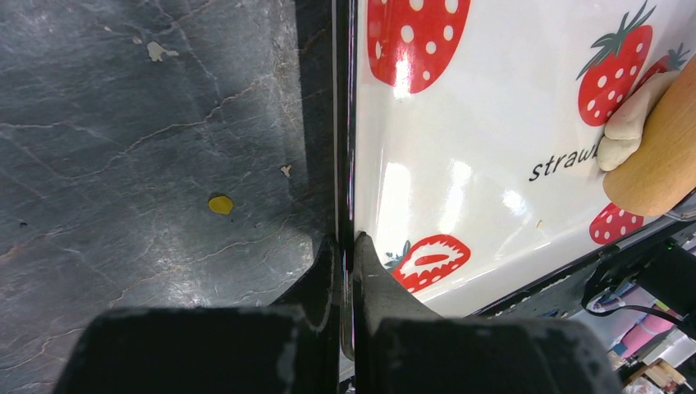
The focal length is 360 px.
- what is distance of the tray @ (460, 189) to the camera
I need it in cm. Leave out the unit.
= 17.4
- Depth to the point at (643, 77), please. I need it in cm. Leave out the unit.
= 19.0
